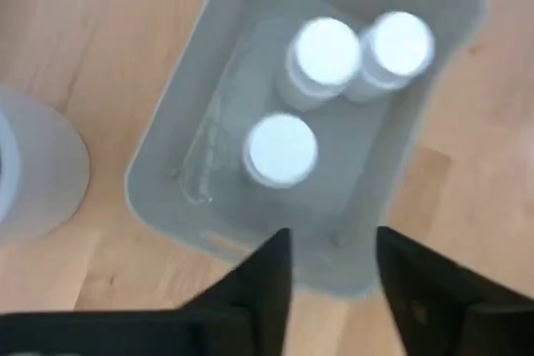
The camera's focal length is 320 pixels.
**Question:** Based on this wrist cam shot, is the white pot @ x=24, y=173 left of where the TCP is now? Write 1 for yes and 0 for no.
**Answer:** 1

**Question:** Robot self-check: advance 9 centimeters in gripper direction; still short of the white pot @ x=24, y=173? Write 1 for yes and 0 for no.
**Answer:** 0

